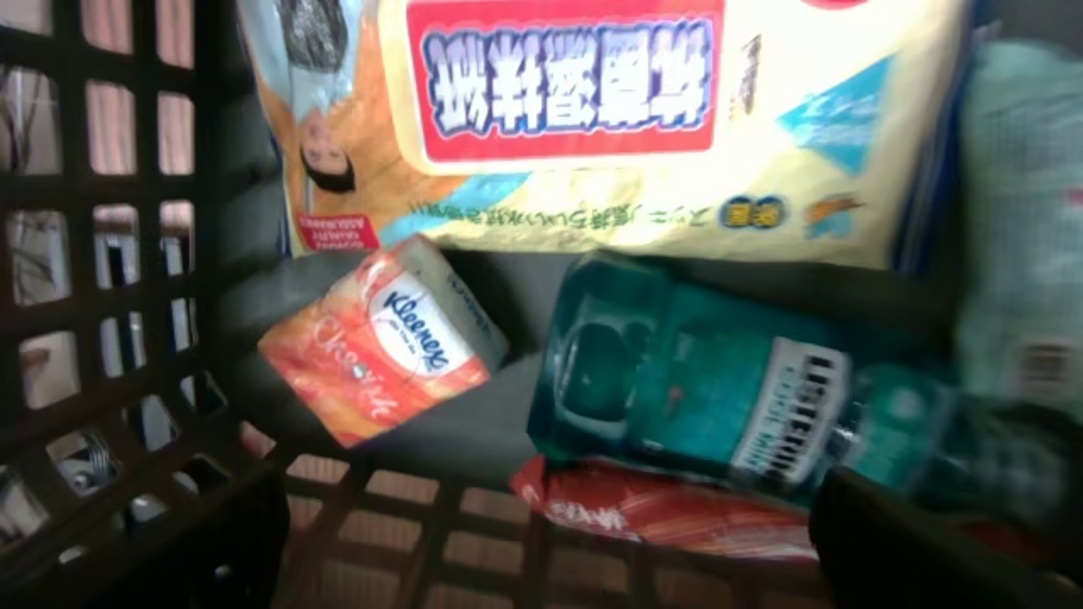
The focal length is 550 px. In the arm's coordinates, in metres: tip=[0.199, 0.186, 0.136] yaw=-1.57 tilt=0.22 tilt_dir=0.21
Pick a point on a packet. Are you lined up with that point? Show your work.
Packet: at (393, 345)
Going straight down, the gripper lands at: (554, 342)
Gap right in the picture ≈ -0.053 m
Gap up in the picture ≈ -0.001 m
Picture right, in the arm's axes = (cos(yaw), sin(yaw)) = (cos(-1.57), sin(-1.57)) = (0.001, -1.000)
Picture up, in the arm's axes = (-sin(yaw), cos(yaw)) = (1.000, 0.001)
Move = gap right * picture right + gap up * picture up = -0.053 * (0.001, -1.000) + (-0.001) * (1.000, 0.001) = (-0.001, 0.053) m
New position = tip + move = (0.199, 0.186) + (-0.001, 0.053) = (0.198, 0.239) m
Length of the move = sqrt((-0.001)^2 + 0.053^2) = 0.053 m
Lined up (within 0.02 m)? 0.053 >= 0.02, so no
